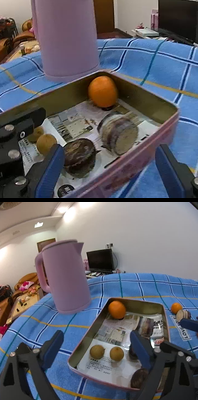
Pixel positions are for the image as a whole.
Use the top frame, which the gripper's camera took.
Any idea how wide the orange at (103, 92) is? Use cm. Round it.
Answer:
Approximately 4 cm.
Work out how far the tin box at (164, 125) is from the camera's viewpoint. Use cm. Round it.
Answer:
The camera is 16 cm from the tin box at (164, 125).
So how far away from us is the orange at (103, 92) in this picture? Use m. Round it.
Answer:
Close to 0.24 m.
